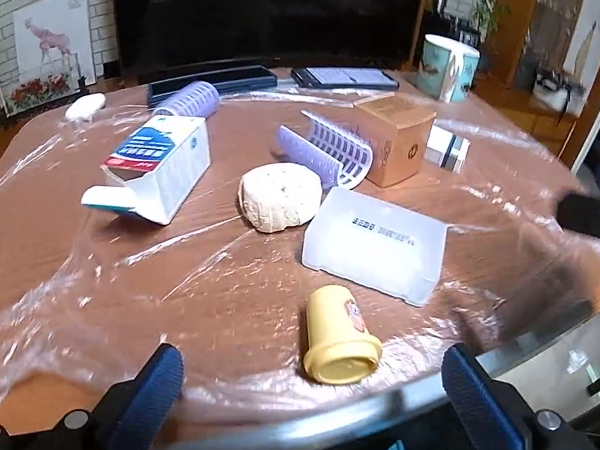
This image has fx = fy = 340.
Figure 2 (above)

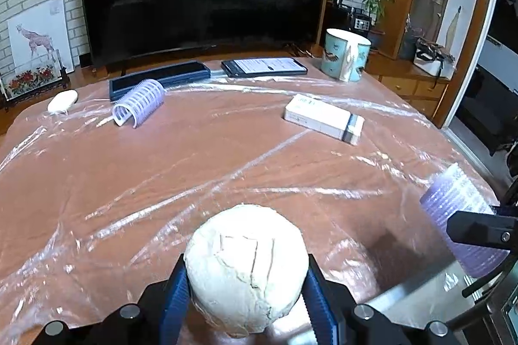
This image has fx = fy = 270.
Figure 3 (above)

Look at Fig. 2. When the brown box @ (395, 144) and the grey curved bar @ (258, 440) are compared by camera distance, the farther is the brown box.
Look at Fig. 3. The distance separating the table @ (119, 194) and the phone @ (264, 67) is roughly 33 centimetres.
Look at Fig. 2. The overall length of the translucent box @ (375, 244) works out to 8 centimetres.
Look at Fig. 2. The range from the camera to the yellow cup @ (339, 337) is 14 centimetres.
